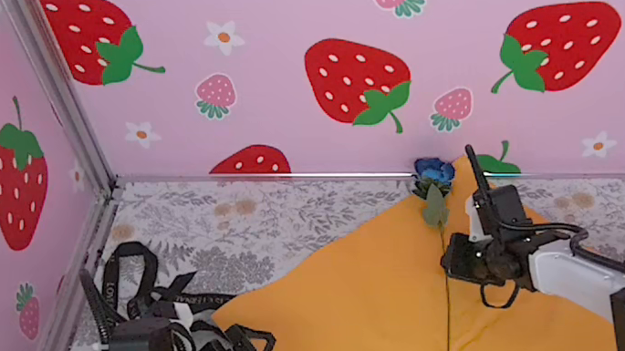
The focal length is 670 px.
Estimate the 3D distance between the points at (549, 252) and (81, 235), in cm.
86.2
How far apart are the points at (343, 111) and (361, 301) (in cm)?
34.1
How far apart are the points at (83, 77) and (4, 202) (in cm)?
26.2
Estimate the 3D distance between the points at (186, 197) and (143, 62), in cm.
24.9
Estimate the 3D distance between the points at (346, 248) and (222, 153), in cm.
30.8
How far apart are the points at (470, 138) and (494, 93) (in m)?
0.102
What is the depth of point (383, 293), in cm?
107.5
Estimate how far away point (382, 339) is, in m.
1.023
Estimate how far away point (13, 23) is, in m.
0.986
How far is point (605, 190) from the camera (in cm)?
123.4
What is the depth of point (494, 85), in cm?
113.0
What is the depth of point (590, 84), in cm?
112.6
